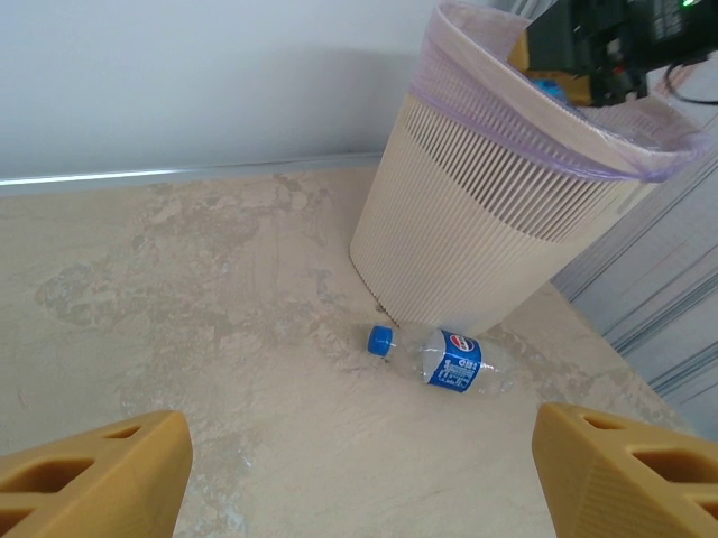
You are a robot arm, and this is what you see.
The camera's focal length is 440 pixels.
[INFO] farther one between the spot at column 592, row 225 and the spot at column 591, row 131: spot at column 592, row 225
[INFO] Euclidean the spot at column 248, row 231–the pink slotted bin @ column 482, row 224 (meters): 0.293
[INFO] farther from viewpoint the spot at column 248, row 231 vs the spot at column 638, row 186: spot at column 248, row 231
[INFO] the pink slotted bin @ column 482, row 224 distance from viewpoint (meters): 0.395
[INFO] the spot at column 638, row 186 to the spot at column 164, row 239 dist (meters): 0.472
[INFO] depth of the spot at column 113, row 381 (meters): 0.372
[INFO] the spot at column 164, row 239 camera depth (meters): 0.495
